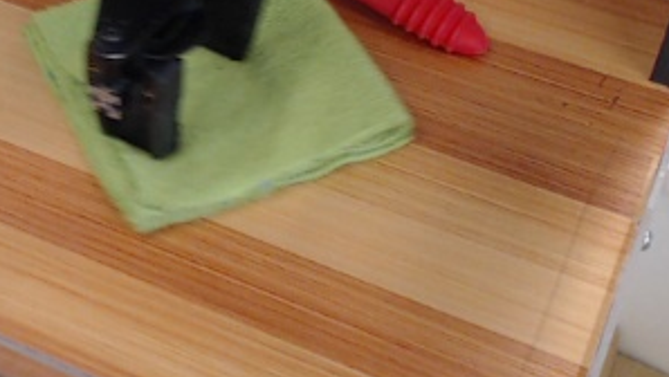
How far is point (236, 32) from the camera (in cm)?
48.1
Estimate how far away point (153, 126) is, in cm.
43.0
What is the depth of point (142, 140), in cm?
45.1
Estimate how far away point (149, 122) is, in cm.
43.1
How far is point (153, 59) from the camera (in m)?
0.41
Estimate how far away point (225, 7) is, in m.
0.48
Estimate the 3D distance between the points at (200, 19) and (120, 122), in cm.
5.7
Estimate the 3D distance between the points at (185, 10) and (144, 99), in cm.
3.4
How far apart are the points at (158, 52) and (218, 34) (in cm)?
7.4
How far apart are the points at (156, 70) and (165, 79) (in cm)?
0.4
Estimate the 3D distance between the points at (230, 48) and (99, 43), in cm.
10.0
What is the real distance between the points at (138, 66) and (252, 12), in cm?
7.2
